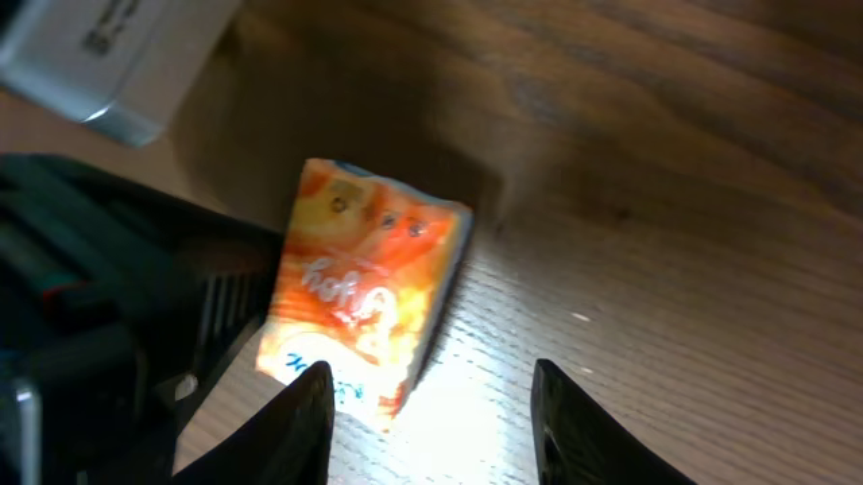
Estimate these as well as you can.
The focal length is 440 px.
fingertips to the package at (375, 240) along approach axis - 2 in
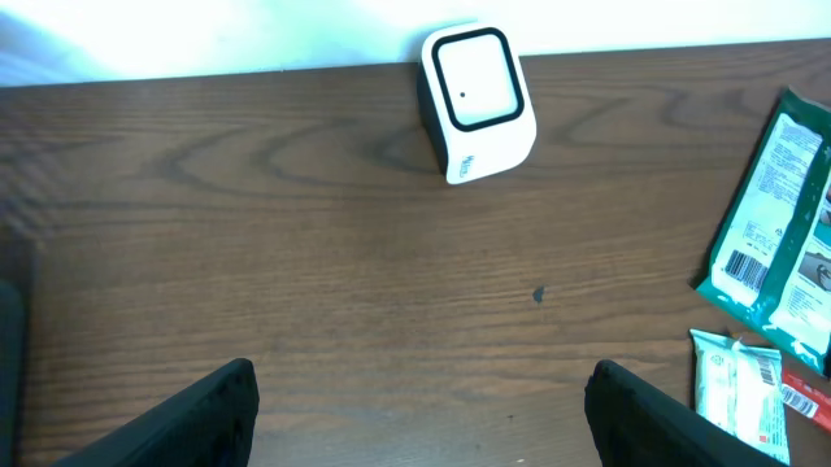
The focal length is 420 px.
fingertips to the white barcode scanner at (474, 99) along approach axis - 12 in
